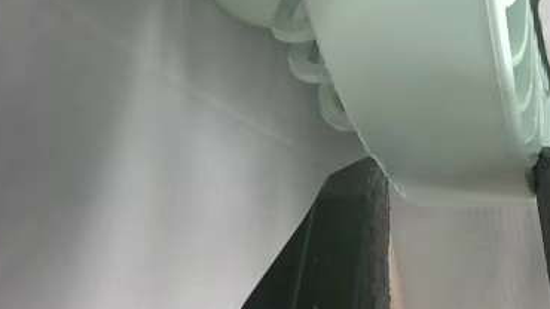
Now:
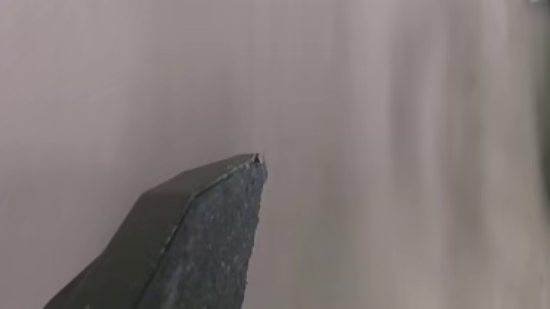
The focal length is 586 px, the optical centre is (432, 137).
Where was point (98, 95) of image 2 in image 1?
out of view
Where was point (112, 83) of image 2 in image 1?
out of view
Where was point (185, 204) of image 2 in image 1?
on the gripper
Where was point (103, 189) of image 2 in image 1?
out of view
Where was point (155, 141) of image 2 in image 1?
out of view
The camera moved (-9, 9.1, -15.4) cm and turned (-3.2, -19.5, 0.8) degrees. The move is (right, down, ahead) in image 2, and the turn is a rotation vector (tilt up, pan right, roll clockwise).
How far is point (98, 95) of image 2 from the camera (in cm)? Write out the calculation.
Same point in image 1: out of view, so can't triangulate
Estimated depth ≈ 12.0 cm
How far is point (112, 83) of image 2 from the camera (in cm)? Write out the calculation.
Same point in image 1: out of view, so can't triangulate
Estimated depth ≈ 12.2 cm
